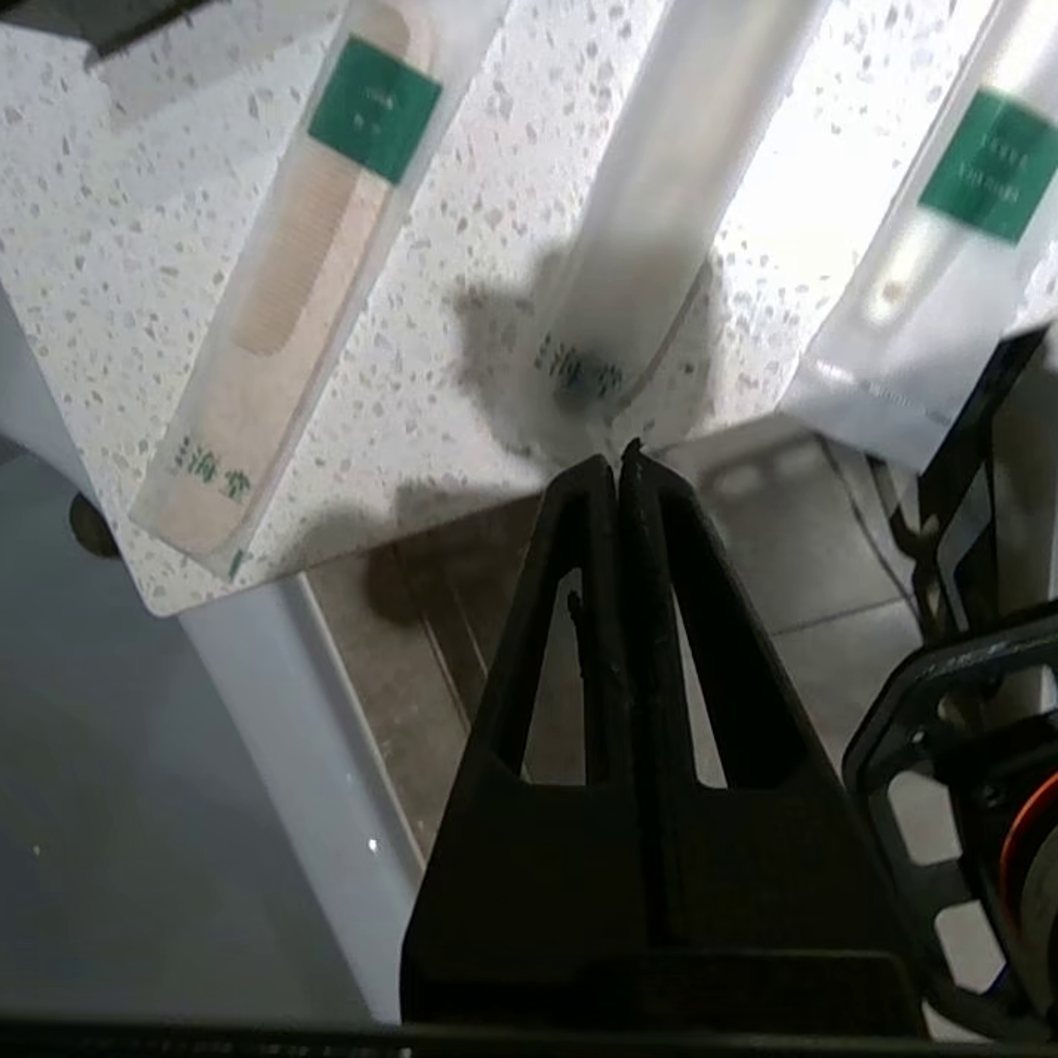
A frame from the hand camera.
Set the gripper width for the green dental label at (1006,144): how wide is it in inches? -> Roughly 1.0 inches
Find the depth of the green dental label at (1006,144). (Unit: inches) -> Roughly 8.8 inches
